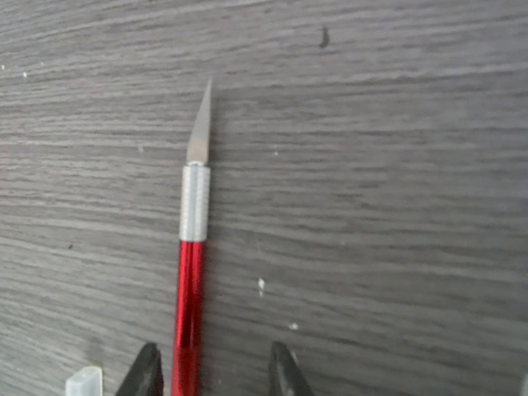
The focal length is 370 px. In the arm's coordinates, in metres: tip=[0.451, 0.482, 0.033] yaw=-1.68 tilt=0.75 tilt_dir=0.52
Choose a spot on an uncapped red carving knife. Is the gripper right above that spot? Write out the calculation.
Uncapped red carving knife: pixel (191, 286)
Where the gripper would land: (235, 350)
Offset right in the picture ≈ -0.010 m
Offset up in the picture ≈ 0.016 m
Picture right, in the arm's axes = (cos(yaw), sin(yaw)) = (cos(-1.68), sin(-1.68)) = (-0.109, -0.994)
Picture up, in the arm's axes = (-sin(yaw), cos(yaw)) = (0.994, -0.109)
Move = offset right · picture right + offset up · picture up = -0.010 · (-0.109, -0.994) + 0.016 · (0.994, -0.109) = (0.017, 0.008) m
Target = tip + move = (0.451, 0.482) + (0.017, 0.008) = (0.468, 0.490) m
Length of the move = √(0.017² + 0.008²) = 0.019 m
Lined up (within 0.02 m)? 0.019 < 0.02, so yes
